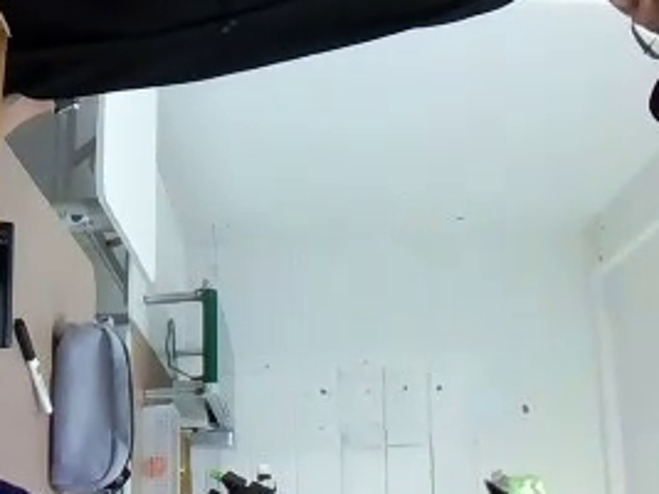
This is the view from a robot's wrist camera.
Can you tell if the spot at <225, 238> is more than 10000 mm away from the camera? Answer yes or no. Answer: No.
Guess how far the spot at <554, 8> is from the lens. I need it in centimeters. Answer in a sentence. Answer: The distance from the camera to the spot at <554, 8> is 303 cm.
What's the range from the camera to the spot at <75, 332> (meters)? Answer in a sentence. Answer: The depth of the spot at <75, 332> is 1.07 m.
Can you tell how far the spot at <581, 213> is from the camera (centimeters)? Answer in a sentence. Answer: Looking through the camera, the spot at <581, 213> is about 419 cm away.
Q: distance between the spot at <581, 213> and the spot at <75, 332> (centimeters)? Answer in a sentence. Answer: The distance of the spot at <581, 213> from the spot at <75, 332> is about 348 cm.
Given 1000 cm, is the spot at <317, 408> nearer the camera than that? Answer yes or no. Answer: Yes.
